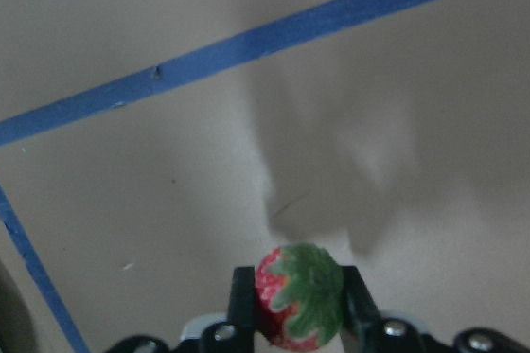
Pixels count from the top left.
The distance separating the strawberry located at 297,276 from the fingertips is 4 cm.
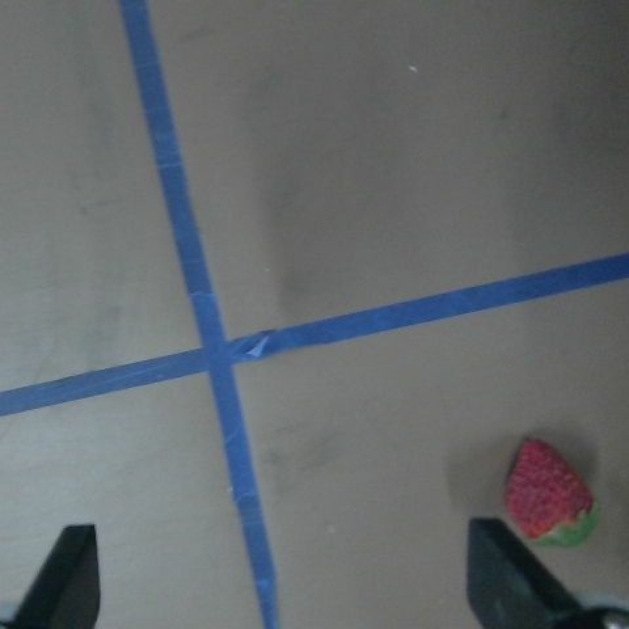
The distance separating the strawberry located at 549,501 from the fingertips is 12 cm.
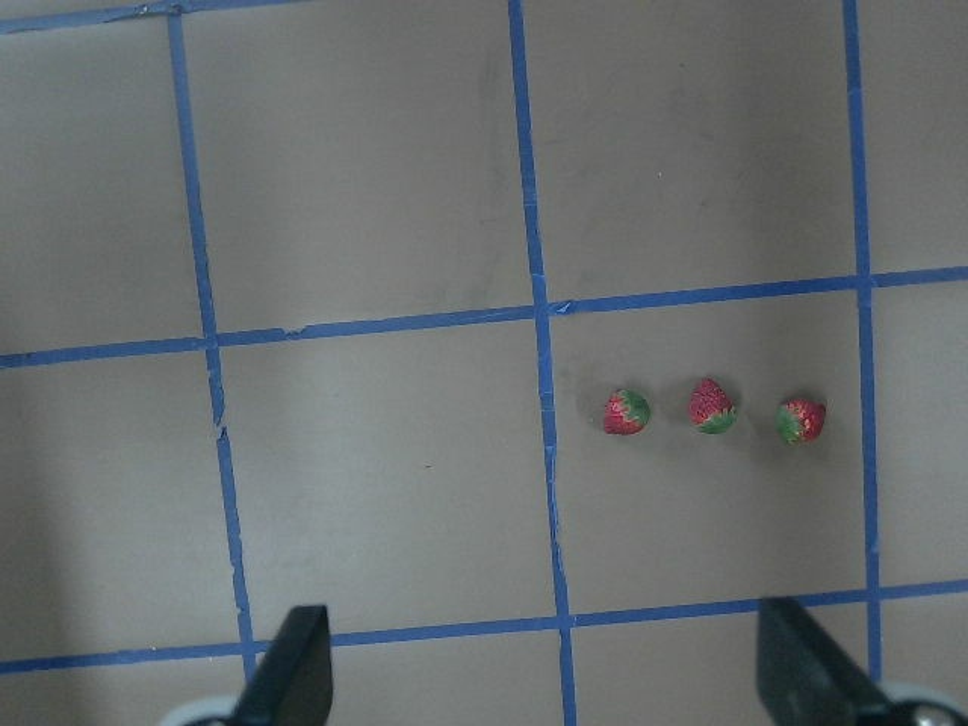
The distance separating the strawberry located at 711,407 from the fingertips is 36 cm.
